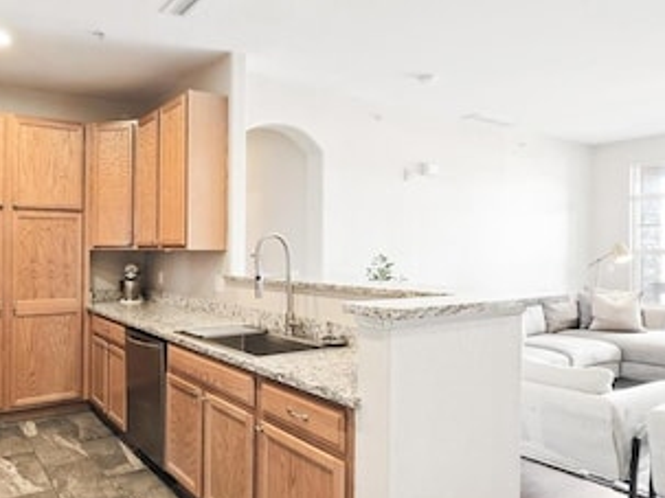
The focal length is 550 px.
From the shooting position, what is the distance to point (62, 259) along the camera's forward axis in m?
3.99

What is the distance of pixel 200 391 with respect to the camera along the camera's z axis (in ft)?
8.28

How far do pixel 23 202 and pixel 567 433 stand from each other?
12.6 feet

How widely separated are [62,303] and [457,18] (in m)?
3.35

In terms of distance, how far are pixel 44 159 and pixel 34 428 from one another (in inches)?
80.7

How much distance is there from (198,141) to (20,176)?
1.41m

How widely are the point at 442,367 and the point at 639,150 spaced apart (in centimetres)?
726

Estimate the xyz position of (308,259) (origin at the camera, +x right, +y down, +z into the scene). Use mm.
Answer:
(-278, 120, 5251)

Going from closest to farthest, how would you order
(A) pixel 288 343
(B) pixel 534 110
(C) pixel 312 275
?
(A) pixel 288 343 → (C) pixel 312 275 → (B) pixel 534 110

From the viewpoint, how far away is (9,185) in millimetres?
3734

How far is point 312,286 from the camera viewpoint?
2910mm

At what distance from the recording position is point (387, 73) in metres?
4.79

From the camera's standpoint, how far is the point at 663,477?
9.33 feet

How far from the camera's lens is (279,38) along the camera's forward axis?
12.5ft

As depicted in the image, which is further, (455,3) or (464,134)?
(464,134)

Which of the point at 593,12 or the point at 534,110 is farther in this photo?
the point at 534,110

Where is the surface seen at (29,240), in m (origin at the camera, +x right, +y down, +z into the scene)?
(-2.32, -0.08, 3.84)

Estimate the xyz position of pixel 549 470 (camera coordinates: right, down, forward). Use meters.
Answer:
(1.28, 1.39, 3.65)

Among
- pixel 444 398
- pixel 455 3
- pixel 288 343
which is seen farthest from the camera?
pixel 455 3

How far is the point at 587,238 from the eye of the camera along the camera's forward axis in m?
8.49

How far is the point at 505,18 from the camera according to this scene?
152 inches

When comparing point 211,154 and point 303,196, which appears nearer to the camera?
point 211,154

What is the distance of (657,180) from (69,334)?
742 centimetres
